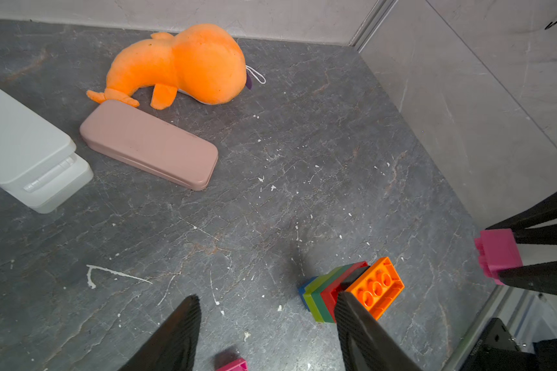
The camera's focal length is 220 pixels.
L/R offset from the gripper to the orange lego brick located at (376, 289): Right 10 centimeters
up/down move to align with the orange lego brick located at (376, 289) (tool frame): Down 9 centimeters
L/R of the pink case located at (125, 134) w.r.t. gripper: Left
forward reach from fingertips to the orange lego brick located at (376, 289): 8 centimeters
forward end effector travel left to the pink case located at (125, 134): 21 centimeters
